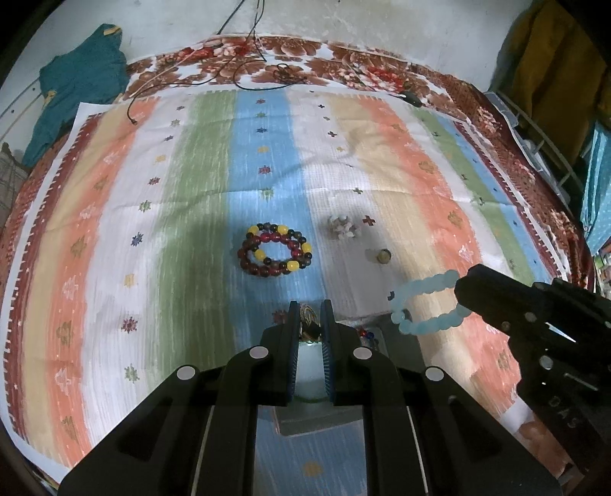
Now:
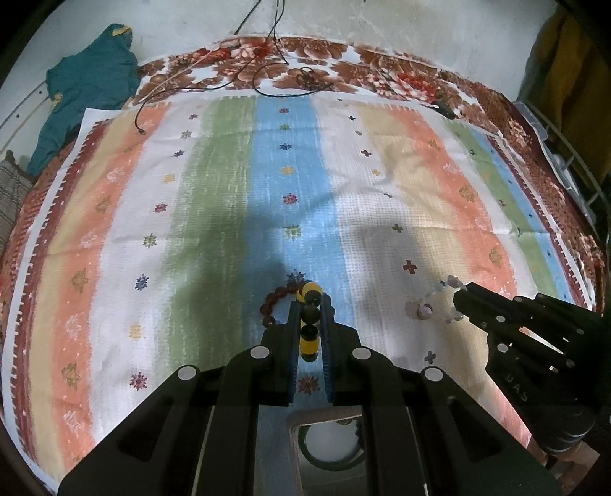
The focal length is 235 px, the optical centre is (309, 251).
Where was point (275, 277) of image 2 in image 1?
[252, 228]
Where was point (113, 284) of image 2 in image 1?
[111, 244]
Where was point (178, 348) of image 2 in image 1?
[167, 289]
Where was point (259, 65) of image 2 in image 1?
[239, 62]
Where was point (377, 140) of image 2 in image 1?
[343, 124]
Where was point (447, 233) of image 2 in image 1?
[404, 196]
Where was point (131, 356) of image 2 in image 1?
[124, 303]
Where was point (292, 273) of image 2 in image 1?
[266, 225]
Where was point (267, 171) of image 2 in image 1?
[245, 150]
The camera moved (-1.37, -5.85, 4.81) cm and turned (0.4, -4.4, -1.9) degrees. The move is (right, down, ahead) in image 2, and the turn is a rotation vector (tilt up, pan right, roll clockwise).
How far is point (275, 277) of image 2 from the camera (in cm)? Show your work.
Same point in image 1: (252, 228)
Lens distortion: small
With the camera's turn undone = (252, 228) rotated by (-0.4, 4.4, 1.9) degrees = (272, 228)
Parallax in y = 228 − 277 = -49 px
Pixels from centre = 228 − 251 = -23 px
Depth = (focal length × move down − pixels from centre × move ahead) / parallax = (235 × (-5.85) − (-23) × 4.81) / (-49) = (-1374.75 − (-110.63)) / (-49) = -1264.12 / (-49) = 25.8 cm
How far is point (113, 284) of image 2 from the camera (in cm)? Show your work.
Same point in image 1: (111, 244)
Lens distortion: too large to triangulate
Estimated depth ≈ 21.9 cm
